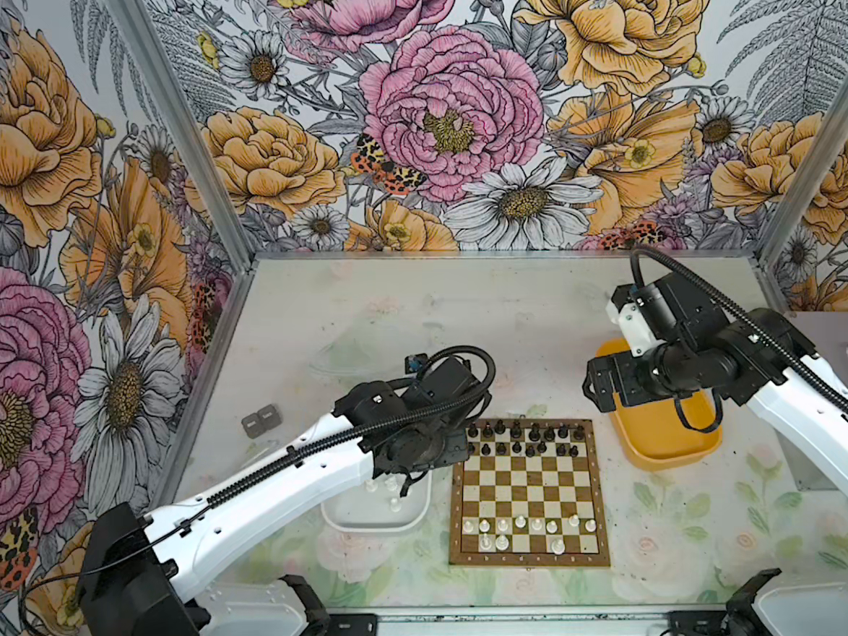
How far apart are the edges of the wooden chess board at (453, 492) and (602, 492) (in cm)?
23.7
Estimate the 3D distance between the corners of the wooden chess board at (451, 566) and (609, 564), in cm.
23.4
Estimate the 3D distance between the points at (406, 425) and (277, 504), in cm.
12.9
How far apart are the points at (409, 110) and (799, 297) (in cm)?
90.5
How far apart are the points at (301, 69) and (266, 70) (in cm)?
6.1
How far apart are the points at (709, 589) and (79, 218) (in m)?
1.047
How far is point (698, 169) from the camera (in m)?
1.123
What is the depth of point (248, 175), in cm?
112.7
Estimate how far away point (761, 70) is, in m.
0.969
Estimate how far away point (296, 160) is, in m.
1.102
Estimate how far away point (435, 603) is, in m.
0.789
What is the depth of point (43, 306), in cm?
70.8
